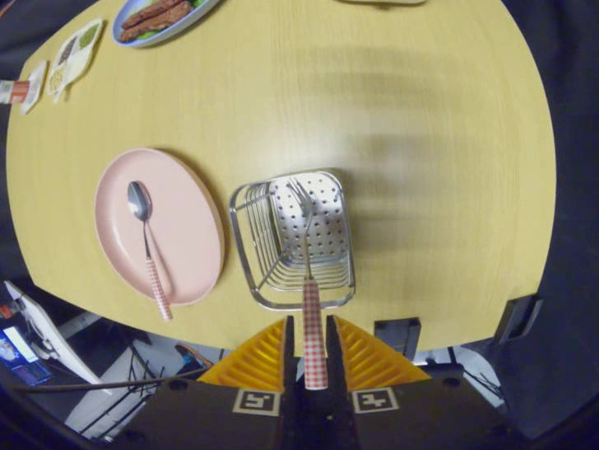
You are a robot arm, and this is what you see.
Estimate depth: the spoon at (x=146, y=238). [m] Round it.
Maybe 0.30 metres.

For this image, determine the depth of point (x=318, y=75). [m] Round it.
The camera is 0.23 metres from point (x=318, y=75).

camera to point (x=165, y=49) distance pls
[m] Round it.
The camera is 0.24 metres from point (x=165, y=49).

